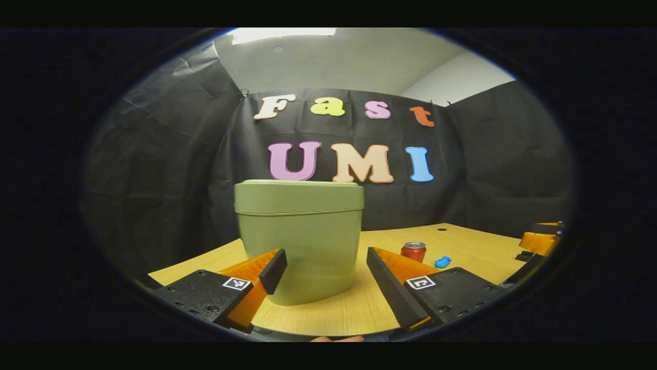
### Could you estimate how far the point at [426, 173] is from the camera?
Somewhere near 88.7 centimeters.

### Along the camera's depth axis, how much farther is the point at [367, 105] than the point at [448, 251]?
Around 50.6 centimeters, I think.

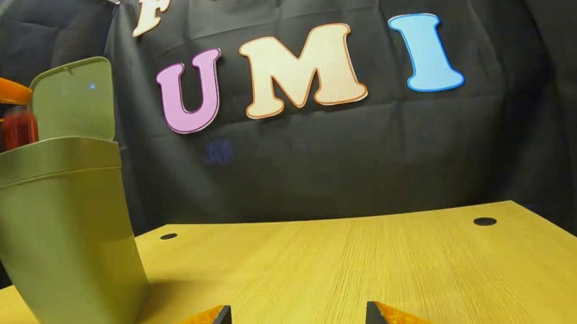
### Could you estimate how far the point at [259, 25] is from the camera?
Somewhere near 81.4 centimeters.

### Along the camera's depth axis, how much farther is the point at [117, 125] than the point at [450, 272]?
Around 70.4 centimeters, I think.

